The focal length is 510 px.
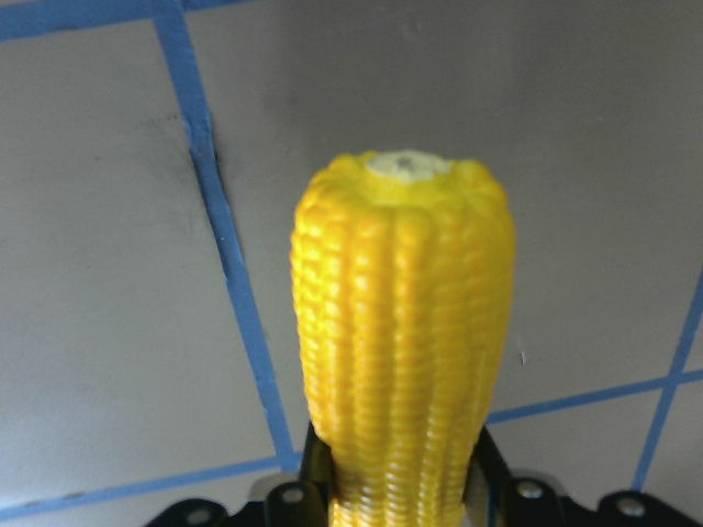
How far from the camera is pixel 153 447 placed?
0.27m

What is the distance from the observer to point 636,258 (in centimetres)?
25.7

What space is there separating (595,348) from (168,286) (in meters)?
0.23

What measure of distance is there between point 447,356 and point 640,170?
0.17m

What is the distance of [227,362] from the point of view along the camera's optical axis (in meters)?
0.25

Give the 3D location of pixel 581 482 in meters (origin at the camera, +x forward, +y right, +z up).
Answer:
(0.357, 0.159, -0.155)

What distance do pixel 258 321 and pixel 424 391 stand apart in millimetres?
139

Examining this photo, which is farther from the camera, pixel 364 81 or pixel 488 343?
pixel 364 81

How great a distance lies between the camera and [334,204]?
0.10 metres

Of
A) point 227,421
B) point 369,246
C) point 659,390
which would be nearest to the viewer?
point 369,246

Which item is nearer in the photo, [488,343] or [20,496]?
[488,343]

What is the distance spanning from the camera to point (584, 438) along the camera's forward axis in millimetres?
330

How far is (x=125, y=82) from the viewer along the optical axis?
0.18 meters

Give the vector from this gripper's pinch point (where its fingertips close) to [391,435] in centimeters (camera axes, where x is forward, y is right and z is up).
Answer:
(-3.9, -0.3, 1.7)

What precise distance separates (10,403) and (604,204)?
296 millimetres

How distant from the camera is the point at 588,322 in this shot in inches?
10.82

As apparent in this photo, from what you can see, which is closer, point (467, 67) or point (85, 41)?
point (85, 41)

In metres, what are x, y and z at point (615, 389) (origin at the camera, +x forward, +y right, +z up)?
(0.309, 0.158, -0.077)

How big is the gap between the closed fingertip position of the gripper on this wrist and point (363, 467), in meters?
0.03

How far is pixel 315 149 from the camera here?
7.88 inches

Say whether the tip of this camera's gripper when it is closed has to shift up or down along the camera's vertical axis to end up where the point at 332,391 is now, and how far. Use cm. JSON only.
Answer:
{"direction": "up", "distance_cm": 2.8}

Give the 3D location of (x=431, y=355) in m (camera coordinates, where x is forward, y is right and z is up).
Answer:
(0.108, 0.016, -0.020)

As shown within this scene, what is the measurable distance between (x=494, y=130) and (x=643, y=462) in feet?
0.94

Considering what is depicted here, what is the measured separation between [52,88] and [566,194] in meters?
0.21

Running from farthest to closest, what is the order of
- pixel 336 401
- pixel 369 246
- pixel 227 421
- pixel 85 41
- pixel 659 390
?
pixel 659 390 > pixel 227 421 > pixel 85 41 > pixel 336 401 > pixel 369 246

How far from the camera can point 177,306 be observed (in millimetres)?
227

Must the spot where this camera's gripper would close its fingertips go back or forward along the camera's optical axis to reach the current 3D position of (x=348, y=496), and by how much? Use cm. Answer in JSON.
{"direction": "back", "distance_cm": 2.1}
